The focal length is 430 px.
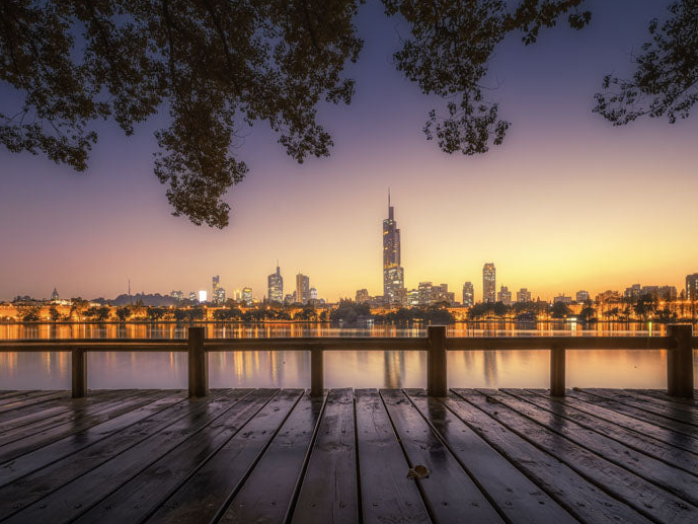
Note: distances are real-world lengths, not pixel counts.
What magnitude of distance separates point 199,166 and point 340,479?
5.71 meters

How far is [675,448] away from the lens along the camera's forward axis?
3.66 m

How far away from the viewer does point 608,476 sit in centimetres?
304

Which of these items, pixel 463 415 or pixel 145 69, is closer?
pixel 463 415

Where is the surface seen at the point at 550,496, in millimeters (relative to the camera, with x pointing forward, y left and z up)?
(2737, -1268, -1450)

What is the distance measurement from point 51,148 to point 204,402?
4.74m

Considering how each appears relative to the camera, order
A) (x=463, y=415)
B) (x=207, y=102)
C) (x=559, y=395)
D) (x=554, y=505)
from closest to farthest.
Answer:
(x=554, y=505), (x=463, y=415), (x=559, y=395), (x=207, y=102)

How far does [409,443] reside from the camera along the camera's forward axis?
386 centimetres

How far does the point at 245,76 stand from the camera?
649 centimetres

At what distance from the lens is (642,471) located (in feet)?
10.3

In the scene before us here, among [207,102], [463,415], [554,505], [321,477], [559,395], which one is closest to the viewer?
[554,505]

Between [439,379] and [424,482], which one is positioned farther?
[439,379]

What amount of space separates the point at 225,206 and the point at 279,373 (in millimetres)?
27998

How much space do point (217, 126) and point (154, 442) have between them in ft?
16.3

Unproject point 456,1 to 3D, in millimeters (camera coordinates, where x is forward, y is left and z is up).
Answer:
(5433, -1449, 3513)

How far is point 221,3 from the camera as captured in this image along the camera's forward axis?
5838 millimetres

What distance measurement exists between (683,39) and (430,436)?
22.0 feet

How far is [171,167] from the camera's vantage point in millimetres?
7317

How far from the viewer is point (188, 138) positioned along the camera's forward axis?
6.92 m

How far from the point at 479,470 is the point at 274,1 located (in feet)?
21.0

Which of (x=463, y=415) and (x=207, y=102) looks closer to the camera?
(x=463, y=415)

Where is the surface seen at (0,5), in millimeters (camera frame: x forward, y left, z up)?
(6066, 5057, 3751)

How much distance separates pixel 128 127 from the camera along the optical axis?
7.02 metres
